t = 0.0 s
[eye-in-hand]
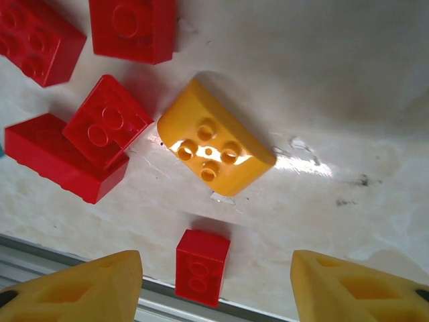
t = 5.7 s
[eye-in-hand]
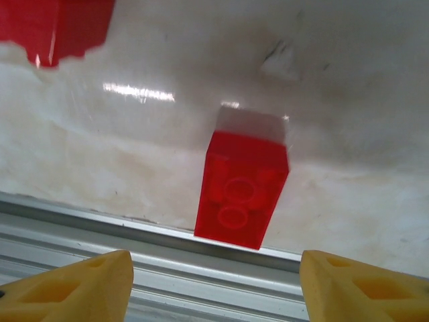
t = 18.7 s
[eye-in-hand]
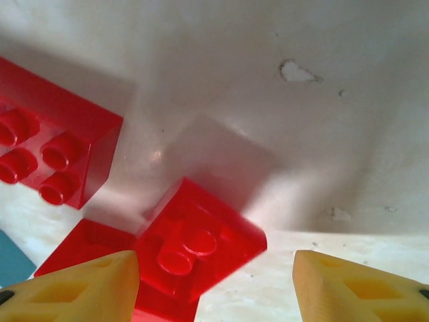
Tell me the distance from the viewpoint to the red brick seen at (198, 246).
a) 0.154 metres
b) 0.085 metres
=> b
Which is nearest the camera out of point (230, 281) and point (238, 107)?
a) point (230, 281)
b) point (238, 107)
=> b
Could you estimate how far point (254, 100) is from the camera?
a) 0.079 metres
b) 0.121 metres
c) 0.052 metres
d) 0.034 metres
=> a
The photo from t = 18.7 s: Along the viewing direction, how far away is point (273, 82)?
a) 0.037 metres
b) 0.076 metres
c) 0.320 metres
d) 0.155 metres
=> b
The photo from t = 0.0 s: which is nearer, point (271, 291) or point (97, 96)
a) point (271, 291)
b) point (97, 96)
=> b
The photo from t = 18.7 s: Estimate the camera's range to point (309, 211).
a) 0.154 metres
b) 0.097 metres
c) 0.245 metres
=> b
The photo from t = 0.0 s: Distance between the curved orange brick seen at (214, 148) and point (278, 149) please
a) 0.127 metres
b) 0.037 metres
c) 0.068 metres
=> b
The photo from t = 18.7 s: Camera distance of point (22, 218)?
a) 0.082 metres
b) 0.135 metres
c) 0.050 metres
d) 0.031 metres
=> b
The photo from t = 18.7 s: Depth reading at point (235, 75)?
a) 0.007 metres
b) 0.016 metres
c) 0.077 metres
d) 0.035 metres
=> c
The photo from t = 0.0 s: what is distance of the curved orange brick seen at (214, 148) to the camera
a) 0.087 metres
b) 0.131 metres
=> b
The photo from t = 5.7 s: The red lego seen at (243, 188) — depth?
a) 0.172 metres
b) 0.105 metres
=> b
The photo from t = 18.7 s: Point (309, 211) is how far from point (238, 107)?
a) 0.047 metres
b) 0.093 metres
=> a
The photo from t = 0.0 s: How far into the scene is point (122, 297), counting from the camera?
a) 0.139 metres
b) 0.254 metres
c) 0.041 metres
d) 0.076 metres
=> d
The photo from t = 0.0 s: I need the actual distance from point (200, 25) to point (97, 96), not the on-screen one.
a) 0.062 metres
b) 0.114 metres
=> a
